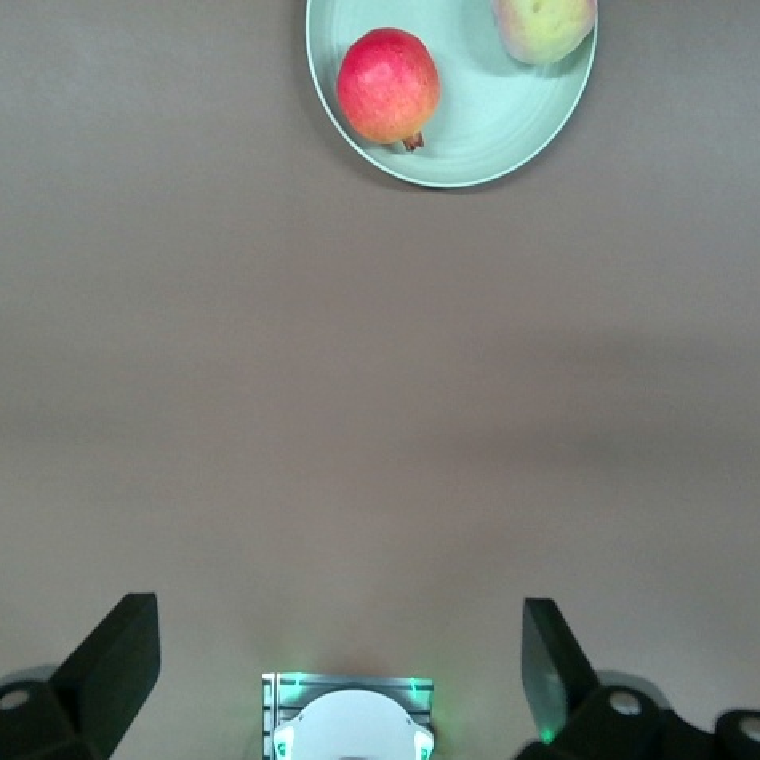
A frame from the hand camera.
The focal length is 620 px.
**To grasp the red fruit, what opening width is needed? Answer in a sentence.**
The red fruit has a width of 0.076m.

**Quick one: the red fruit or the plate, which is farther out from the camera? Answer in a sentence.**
Between the plate and the red fruit, the object deeper in the scene is the plate.

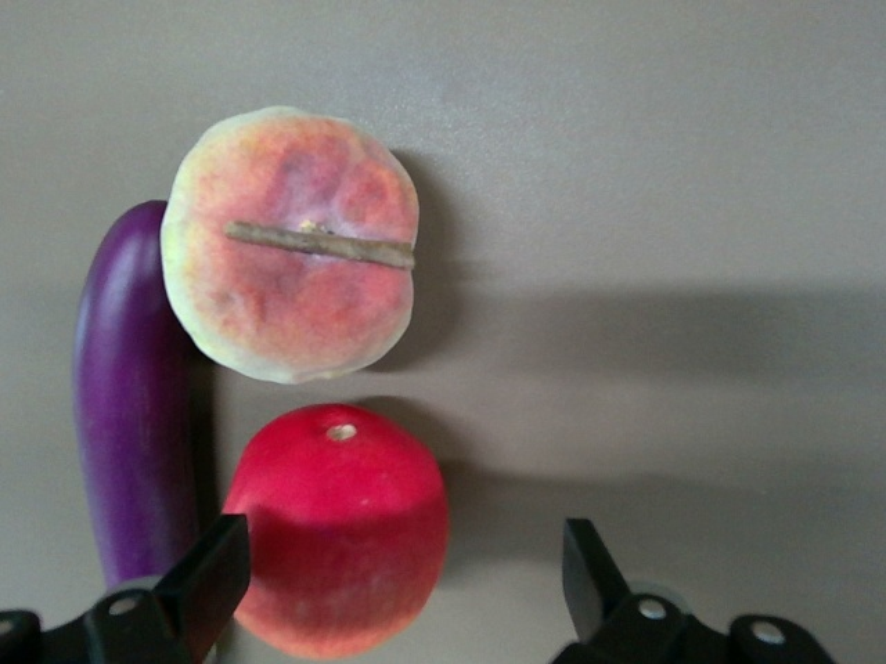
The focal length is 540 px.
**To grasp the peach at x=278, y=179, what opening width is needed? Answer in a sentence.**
The peach at x=278, y=179 has a width of 0.066m.

